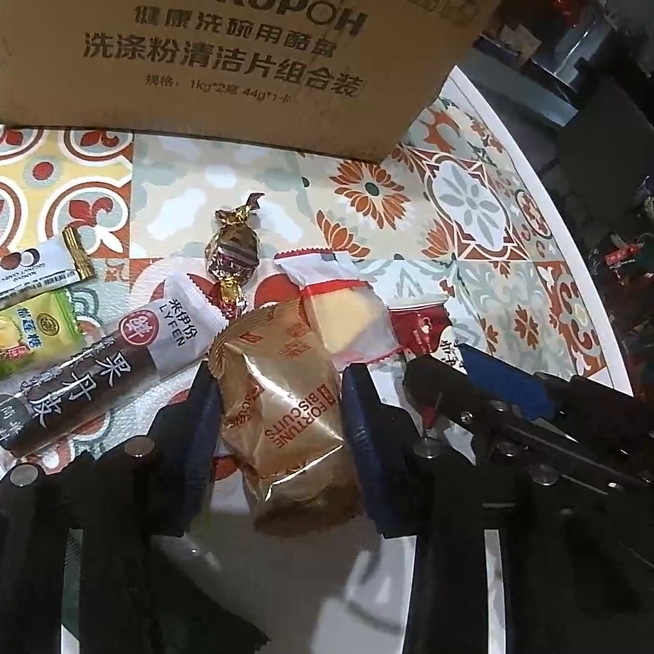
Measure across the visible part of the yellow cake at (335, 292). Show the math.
True size ≈ 6.0 cm
Opposite edges: (310, 248), (374, 361)
Size in pixels = sqrt((374 - 310)^2 + (361 - 248)^2) = 130 px
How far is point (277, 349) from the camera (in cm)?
12.5
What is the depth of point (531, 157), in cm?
213.5
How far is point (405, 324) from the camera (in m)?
0.174
